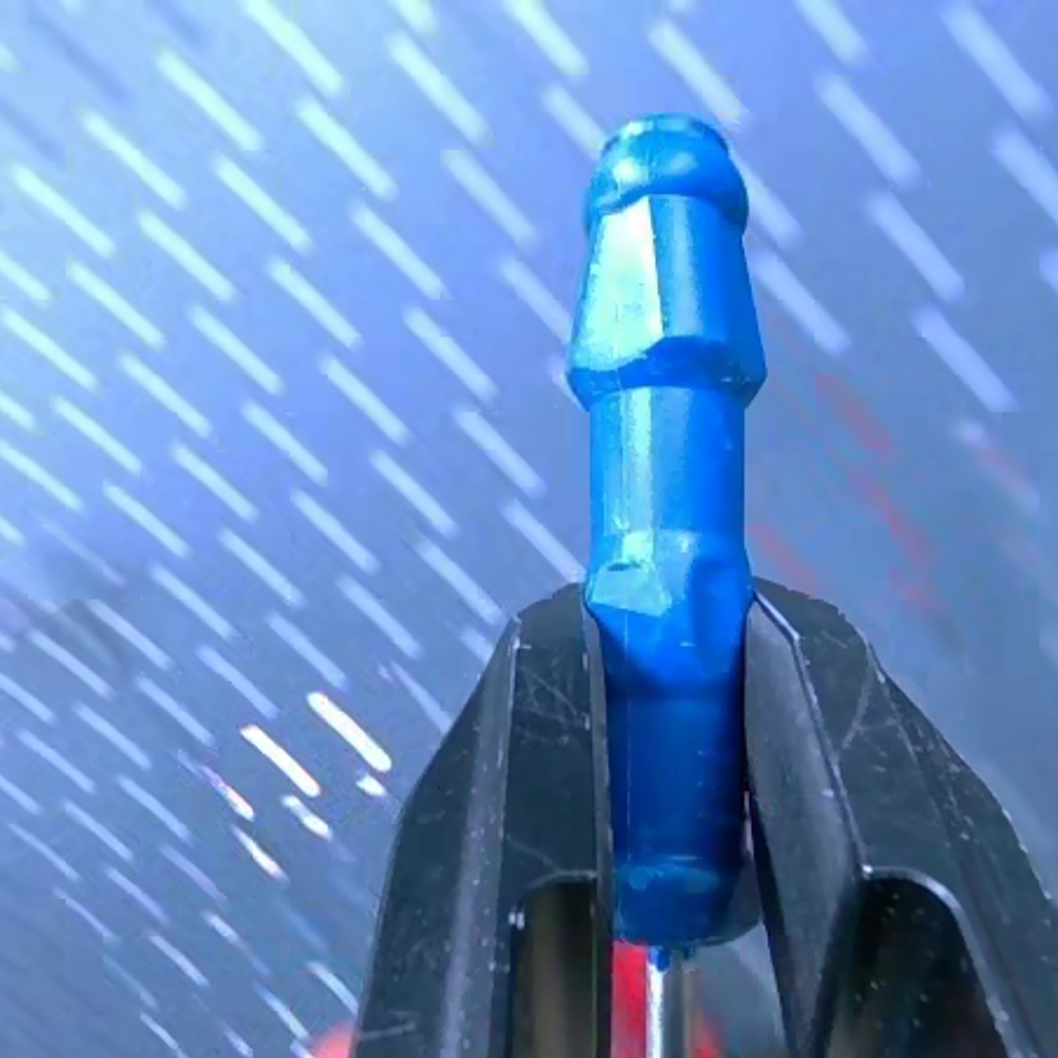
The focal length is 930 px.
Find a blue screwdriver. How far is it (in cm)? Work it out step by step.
Position in the image: (661, 471)
Edges: (588, 605), (747, 605)
Size in pixels = 747 − 588 = 159 px
True size ≈ 1.6 cm
Distance from the camera = focal length × true size / size in pixels = 930 × 1.6 / 159 = 9.4 cm
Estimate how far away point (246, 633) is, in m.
0.213
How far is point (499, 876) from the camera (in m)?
0.060
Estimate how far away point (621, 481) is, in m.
0.095
